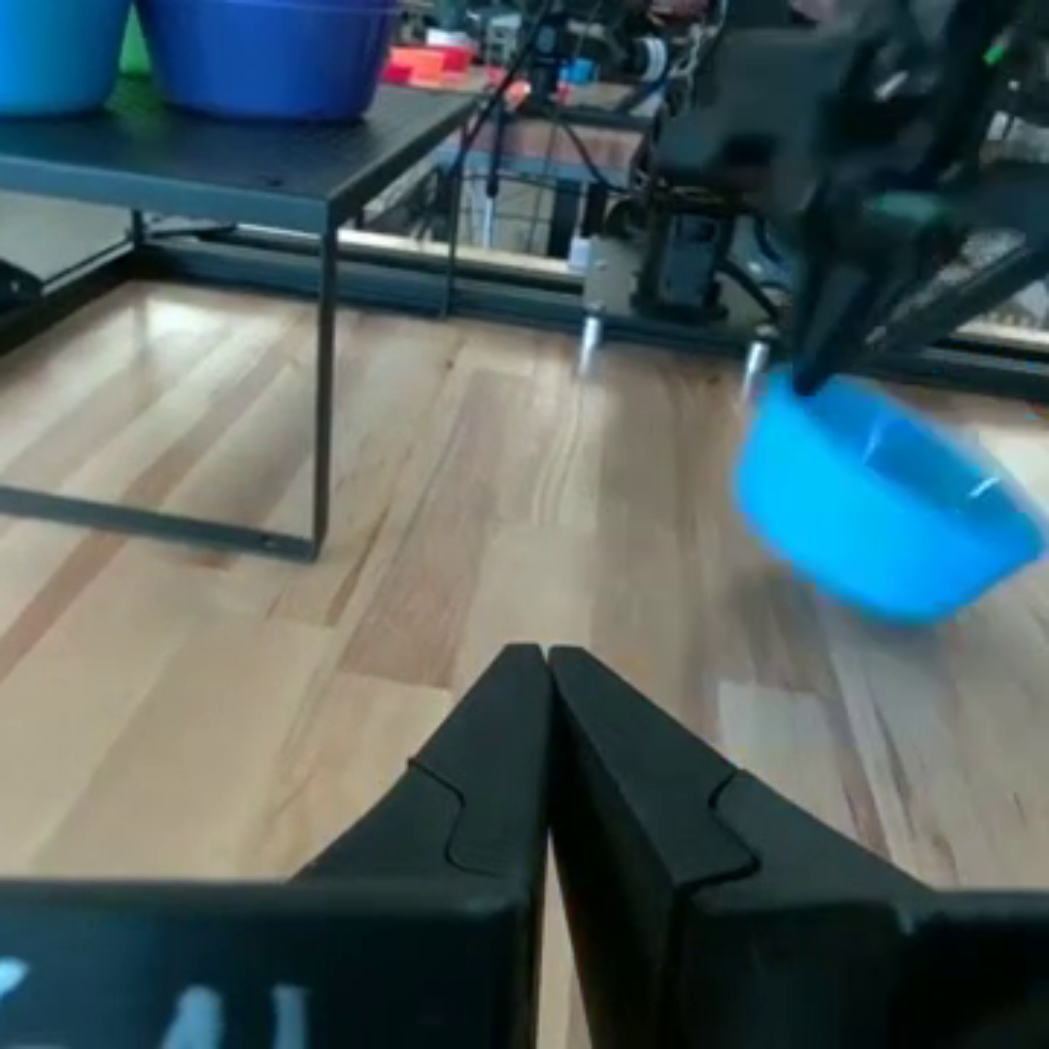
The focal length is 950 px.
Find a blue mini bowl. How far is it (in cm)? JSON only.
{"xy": [884, 508], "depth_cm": 32.2}
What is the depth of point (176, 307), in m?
0.592
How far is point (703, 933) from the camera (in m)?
0.058
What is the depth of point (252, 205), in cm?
29.8
